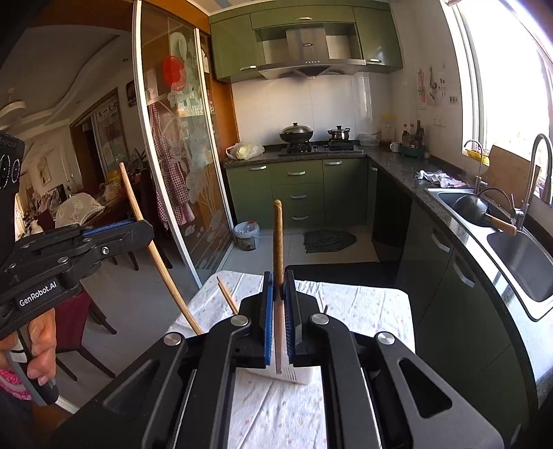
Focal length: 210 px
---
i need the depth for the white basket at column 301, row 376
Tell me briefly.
Roughly 0.30m from the viewpoint.
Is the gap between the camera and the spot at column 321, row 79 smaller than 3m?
Yes.
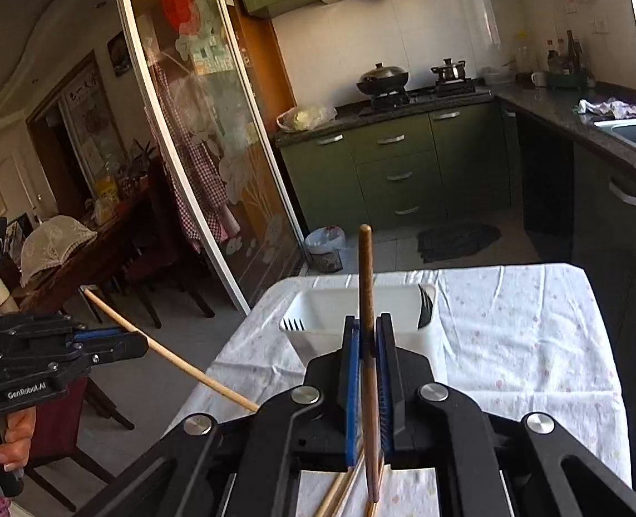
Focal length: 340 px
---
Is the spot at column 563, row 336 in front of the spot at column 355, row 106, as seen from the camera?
Yes.
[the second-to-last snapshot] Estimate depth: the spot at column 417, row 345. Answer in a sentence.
The depth is 0.71m.
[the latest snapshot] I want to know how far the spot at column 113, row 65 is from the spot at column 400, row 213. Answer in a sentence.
They're about 2.81m apart.
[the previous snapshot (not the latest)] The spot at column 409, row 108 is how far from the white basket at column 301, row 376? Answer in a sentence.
I get 2.14m.
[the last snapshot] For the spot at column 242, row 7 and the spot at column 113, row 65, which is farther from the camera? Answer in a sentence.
The spot at column 113, row 65 is further.
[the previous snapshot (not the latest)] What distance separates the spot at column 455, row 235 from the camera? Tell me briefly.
About 0.51m.
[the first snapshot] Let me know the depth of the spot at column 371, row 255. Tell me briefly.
1.66m.
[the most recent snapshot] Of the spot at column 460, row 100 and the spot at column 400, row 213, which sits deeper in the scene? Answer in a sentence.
The spot at column 400, row 213 is the more distant one.
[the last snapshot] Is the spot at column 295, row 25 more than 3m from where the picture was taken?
No.
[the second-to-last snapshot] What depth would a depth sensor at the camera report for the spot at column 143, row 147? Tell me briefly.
Approximately 2.31m.
